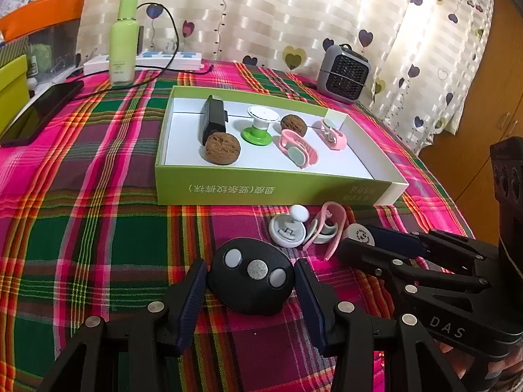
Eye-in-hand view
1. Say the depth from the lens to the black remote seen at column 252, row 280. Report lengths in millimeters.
107 millimeters
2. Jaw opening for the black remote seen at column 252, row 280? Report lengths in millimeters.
45 millimeters
